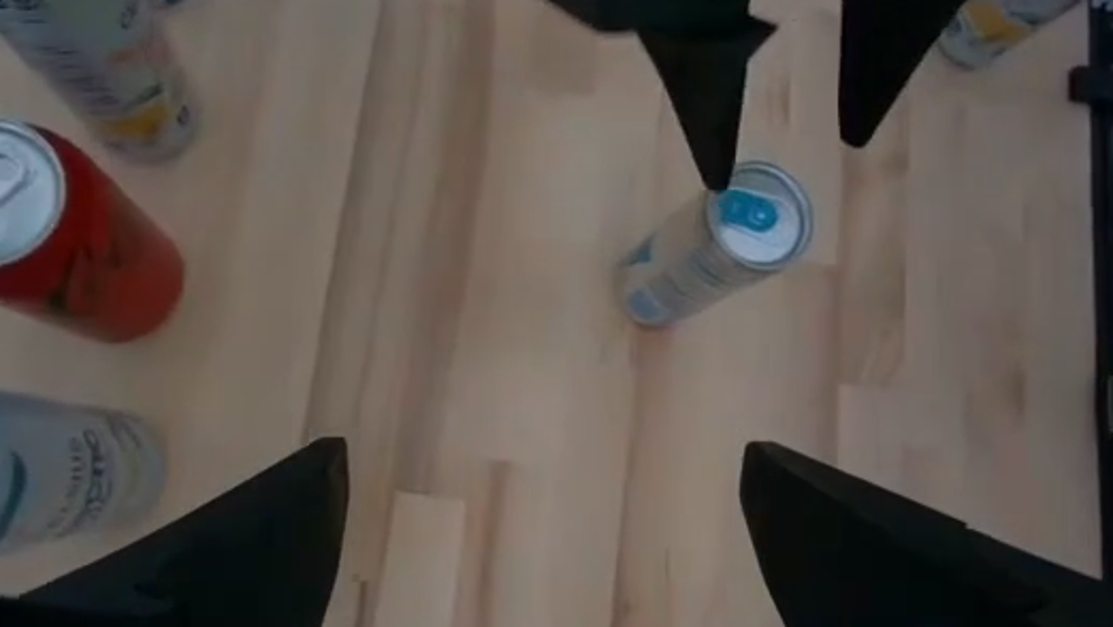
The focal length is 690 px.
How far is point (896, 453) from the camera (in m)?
0.448
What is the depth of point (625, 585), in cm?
40.9
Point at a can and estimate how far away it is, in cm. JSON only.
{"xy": [20, 222], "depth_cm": 23.2}
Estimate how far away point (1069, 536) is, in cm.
45.7
